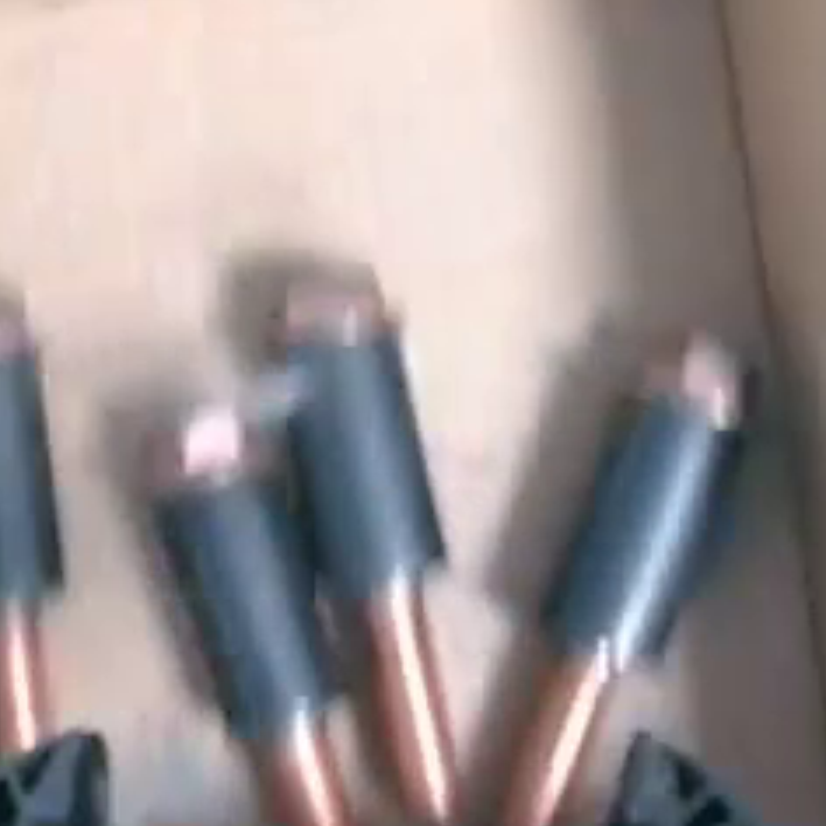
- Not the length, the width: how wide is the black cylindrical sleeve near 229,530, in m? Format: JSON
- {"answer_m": 0.016}
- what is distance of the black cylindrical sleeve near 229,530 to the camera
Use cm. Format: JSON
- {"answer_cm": 20.7}
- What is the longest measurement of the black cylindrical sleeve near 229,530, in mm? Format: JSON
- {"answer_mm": 32}
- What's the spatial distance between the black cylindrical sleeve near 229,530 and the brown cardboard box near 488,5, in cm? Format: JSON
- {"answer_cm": 8.6}
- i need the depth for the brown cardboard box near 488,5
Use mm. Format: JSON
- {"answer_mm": 228}
